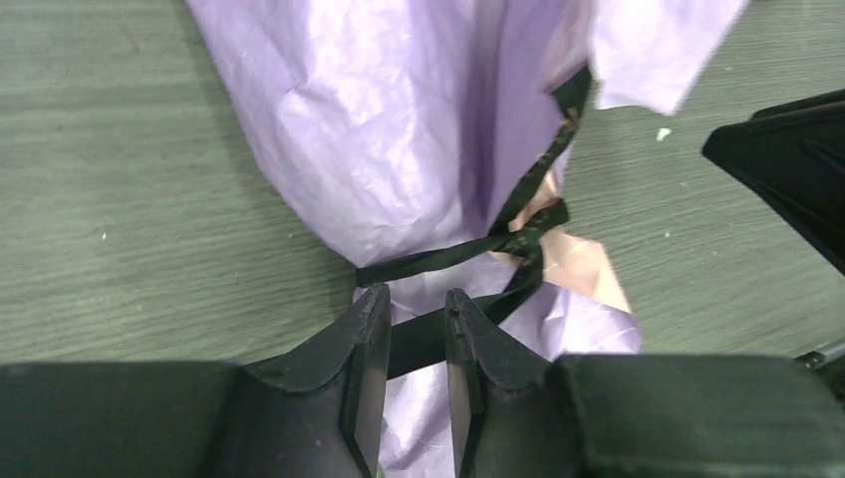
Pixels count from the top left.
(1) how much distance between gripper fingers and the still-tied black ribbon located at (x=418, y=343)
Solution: 0.8 inches from the fingertips.
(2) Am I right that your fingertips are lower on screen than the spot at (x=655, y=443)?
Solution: No.
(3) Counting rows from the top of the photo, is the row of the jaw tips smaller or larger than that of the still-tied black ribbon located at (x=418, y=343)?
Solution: The row number is smaller for the jaw tips.
